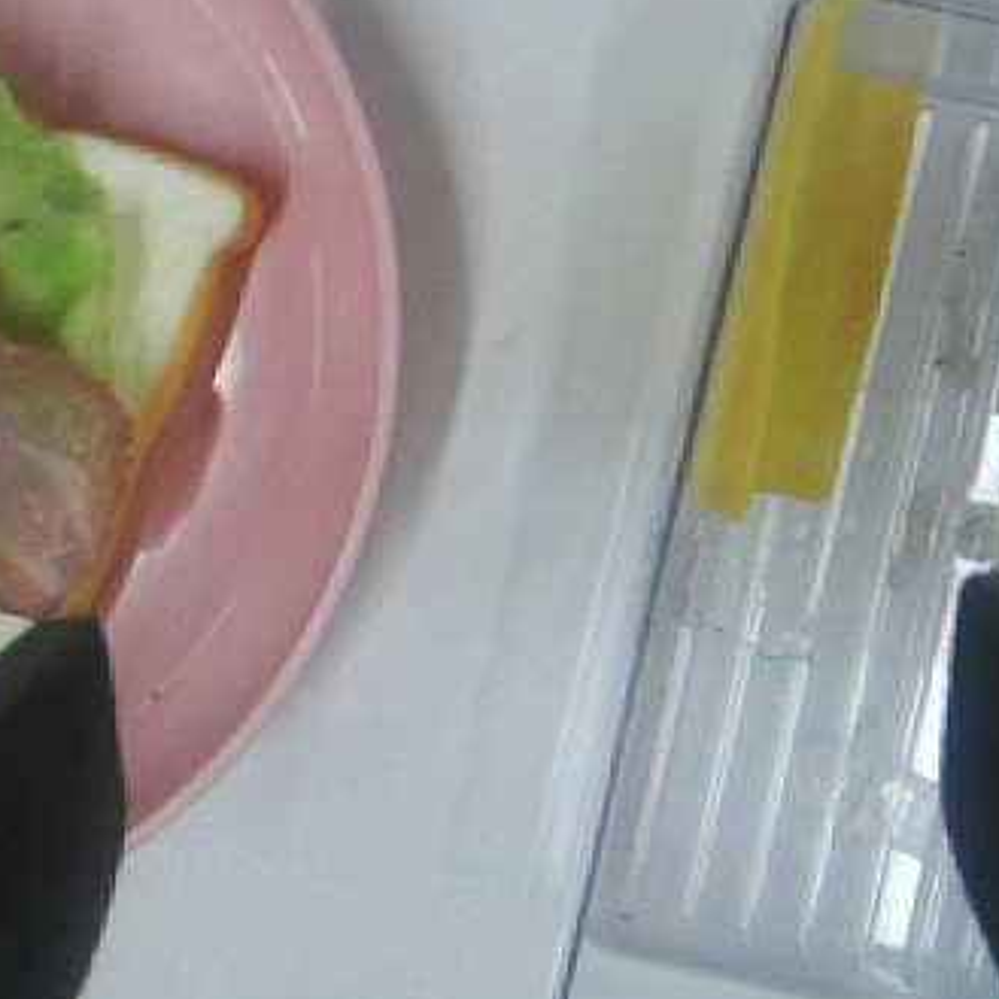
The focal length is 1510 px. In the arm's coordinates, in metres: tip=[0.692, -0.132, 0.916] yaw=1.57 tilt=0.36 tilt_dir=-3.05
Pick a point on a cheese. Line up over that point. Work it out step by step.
Cheese: at (809, 286)
Spot straight below the gripper: (515, 465)
Offset right in the picture ≈ 0.053 m
Offset up in the picture ≈ 0.034 m
Picture right, in the arm's axes = (cos(yaw), sin(yaw)) = (cos(1.57), sin(1.57)) = (0.001, 1.000)
Picture up, in the arm's axes = (-sin(yaw), cos(yaw)) = (-1.000, 0.001)
Move = offset right × picture right + offset up × picture up = 0.053 × (0.001, 1.000) + 0.034 × (-1.000, 0.001) = (-0.034, 0.053) m
Target = tip + move = (0.692, -0.132) + (-0.034, 0.053) = (0.658, -0.079) m
Distance to move = √((-0.034)² + 0.053²) = 0.063 m
Already lined up (within 0.02 m)? 0.063 ≥ 0.02, so no
